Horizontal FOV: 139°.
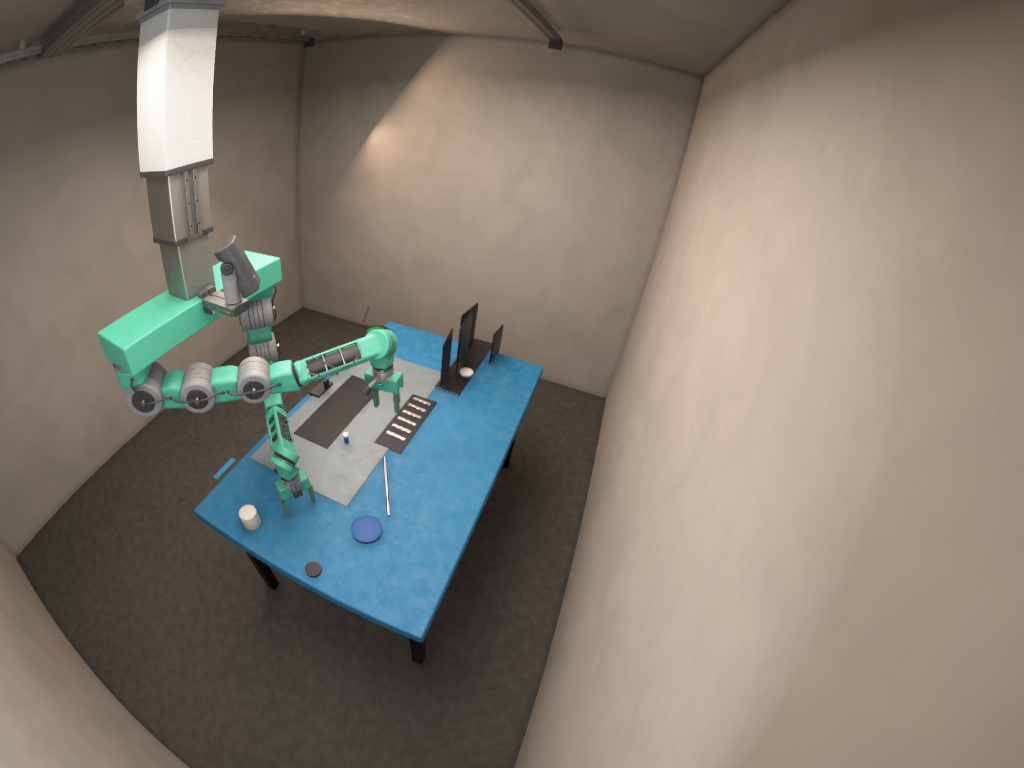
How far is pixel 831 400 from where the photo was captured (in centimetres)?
39.3

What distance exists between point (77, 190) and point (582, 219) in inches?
124.69

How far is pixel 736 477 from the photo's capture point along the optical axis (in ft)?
1.97

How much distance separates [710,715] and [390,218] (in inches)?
133.01

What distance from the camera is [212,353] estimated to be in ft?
9.06

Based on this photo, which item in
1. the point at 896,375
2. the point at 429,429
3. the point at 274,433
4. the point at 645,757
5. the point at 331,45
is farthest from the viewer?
the point at 331,45

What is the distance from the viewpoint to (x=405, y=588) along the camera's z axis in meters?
1.17

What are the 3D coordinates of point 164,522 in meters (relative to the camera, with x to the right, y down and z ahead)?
(-1.974, 0.787, 1.732)

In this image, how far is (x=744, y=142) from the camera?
3.137ft

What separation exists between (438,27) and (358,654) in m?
3.46

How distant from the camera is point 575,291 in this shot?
116.48 inches

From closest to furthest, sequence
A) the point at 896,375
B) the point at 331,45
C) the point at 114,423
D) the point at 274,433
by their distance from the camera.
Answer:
the point at 896,375 < the point at 274,433 < the point at 114,423 < the point at 331,45

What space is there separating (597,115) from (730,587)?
264.8cm

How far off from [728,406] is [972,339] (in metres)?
0.55

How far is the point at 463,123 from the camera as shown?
2.49 meters

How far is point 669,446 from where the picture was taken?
3.507ft

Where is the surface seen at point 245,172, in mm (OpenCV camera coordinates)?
(-2005, -1591, 2453)

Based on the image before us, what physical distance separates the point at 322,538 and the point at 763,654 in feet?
4.26

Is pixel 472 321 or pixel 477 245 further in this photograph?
pixel 477 245

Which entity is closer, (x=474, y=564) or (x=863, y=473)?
(x=863, y=473)

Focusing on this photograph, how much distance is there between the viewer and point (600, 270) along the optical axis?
2.82 meters

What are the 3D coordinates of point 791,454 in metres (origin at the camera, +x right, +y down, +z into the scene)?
(0.358, 0.090, 0.454)

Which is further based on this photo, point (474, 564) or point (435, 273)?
point (435, 273)
